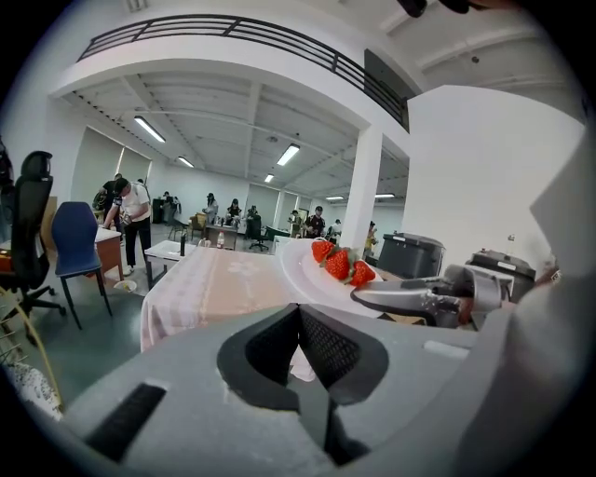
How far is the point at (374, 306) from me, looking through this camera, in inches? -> 5 in
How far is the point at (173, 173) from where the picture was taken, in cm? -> 407 cm
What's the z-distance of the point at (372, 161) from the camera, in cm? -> 148 cm
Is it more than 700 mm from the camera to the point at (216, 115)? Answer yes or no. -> yes
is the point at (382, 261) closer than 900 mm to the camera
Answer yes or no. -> no
